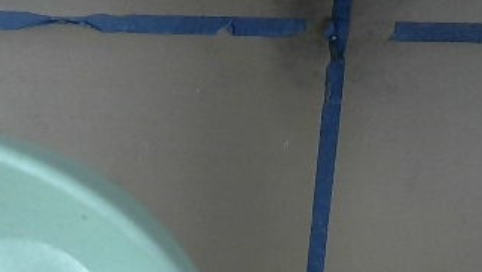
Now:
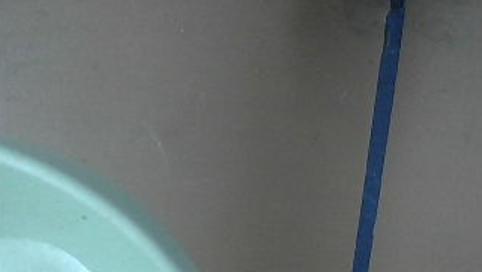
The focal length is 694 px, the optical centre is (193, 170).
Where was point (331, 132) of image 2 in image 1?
[275, 182]
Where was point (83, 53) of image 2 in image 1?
[23, 104]
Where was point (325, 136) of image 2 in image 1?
[269, 185]
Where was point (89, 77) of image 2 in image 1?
[30, 128]
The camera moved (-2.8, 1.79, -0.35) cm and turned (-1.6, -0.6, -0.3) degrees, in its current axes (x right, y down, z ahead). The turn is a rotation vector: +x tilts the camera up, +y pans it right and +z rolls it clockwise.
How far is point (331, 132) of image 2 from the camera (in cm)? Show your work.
Match in image 1: (275, 182)
Lens distortion: small
With the camera's turn undone = (275, 182) rotated by (1.6, 0.6, 0.3) degrees = (282, 163)
Parallax in x = 282 − 331 = -49 px
Pixels from centre = 282 − 193 = 89 px
Depth = (focal length × move right − pixels from centre × move ahead) / parallax = (694 × (-2.8) − 89 × (-0.35)) / (-49) = (-1943.2 − (-31.15)) / (-49) = -1912.05 / (-49) = 39.0 cm
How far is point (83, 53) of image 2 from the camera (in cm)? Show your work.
Match in image 1: (23, 104)
Lens distortion: small
With the camera's turn undone = (23, 104) rotated by (1.6, 0.6, 0.3) degrees = (31, 84)
Parallax in x = 31 − 83 = -52 px
Pixels from centre = 31 − 193 = -162 px
Depth = (focal length × move right − pixels from centre × move ahead) / parallax = (694 × (-2.8) − (-162) × (-0.35)) / (-52) = (-1943.2 − 56.7) / (-52) = -1999.9 / (-52) = 38.5 cm
